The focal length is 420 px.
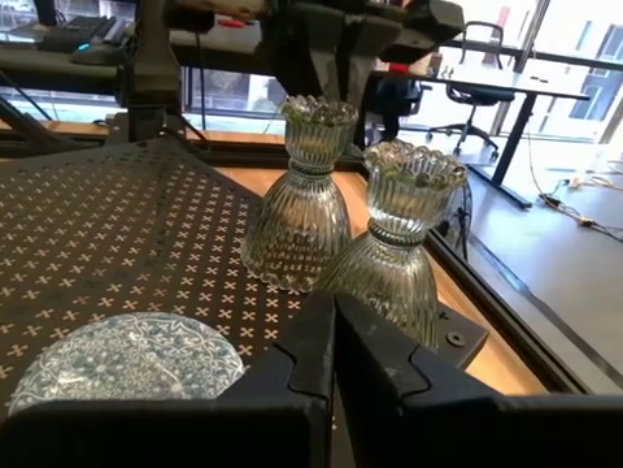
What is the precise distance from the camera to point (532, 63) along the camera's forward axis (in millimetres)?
3882

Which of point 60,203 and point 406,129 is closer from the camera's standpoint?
point 60,203

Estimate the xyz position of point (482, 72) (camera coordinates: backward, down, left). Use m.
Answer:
(-3.020, -1.141, -1.203)

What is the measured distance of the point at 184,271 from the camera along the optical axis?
0.220 meters

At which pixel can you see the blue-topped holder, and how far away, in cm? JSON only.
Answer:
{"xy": [127, 371], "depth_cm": 11.6}

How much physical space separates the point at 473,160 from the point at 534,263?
1.437m

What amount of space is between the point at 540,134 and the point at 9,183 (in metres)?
4.867

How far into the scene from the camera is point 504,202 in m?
3.112

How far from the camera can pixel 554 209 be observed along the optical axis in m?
3.117

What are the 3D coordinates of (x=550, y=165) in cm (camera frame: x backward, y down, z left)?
(-382.4, -60.7, -213.2)

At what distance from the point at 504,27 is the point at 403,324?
4148 millimetres

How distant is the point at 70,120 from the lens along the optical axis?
74.1cm

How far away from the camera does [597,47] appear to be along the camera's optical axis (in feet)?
13.276

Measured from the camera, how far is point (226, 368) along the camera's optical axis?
0.124 meters

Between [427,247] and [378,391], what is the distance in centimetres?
51.0

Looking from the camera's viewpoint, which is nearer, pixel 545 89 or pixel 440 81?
pixel 440 81

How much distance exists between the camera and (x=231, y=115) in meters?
3.366
